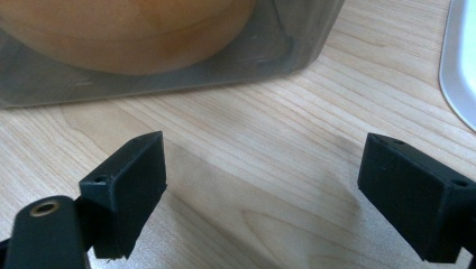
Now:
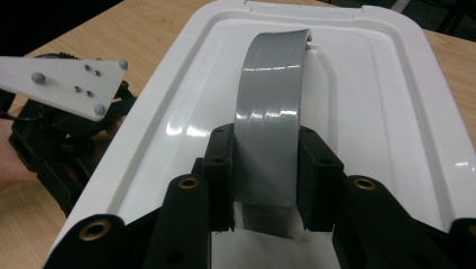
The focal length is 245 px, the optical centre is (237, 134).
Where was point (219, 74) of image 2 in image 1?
out of view
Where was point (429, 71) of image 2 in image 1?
out of view
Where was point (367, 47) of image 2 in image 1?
out of view
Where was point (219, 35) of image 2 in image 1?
out of view
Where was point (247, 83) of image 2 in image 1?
out of view
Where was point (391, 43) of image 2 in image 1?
out of view
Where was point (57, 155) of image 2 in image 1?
out of view
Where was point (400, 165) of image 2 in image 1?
out of view
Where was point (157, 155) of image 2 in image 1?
out of view
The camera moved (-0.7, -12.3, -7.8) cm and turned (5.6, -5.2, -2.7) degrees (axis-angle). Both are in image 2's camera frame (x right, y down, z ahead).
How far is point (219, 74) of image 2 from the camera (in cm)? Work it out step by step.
Same point in image 1: out of view, so can't triangulate
Depth ≈ 18.8 cm
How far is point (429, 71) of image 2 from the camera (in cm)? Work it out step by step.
Same point in image 1: out of view, so can't triangulate
Depth ≈ 16.9 cm
